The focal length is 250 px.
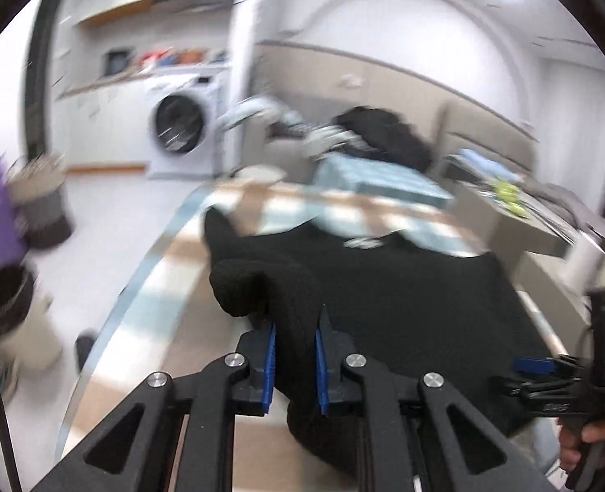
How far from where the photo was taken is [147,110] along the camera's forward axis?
1796mm

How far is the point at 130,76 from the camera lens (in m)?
1.597

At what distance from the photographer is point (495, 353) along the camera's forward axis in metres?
0.253

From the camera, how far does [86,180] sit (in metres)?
1.781

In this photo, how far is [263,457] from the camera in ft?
0.505

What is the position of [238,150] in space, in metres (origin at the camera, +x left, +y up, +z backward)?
(0.519, 0.788, -1.927)

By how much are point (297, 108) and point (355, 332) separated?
236.5 centimetres

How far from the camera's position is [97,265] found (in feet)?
3.200

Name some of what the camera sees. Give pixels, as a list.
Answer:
- basket (42, 204)
- bin (9, 308)

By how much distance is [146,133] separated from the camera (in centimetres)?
191.4

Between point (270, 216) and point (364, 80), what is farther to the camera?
point (364, 80)

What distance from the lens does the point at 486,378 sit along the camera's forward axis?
8.55 inches

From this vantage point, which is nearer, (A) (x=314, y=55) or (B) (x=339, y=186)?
(B) (x=339, y=186)

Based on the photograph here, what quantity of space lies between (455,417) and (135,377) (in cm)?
26.1

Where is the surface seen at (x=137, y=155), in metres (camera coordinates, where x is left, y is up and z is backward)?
(1.635, 0.912, -2.009)

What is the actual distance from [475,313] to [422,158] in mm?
1871

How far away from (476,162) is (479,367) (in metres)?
2.707

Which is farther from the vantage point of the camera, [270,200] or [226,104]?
[226,104]
